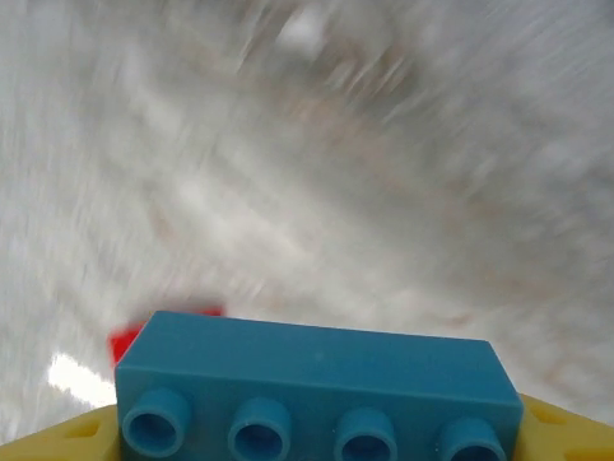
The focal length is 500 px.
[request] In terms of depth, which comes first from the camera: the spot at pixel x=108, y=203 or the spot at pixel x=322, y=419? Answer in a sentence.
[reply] The spot at pixel x=322, y=419 is closer.
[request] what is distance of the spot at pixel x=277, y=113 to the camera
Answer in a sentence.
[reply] Its depth is about 23 centimetres.
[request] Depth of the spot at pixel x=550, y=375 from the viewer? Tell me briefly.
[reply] 22 centimetres or so.
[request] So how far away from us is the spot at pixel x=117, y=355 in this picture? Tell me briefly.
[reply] Somewhere near 21 centimetres.
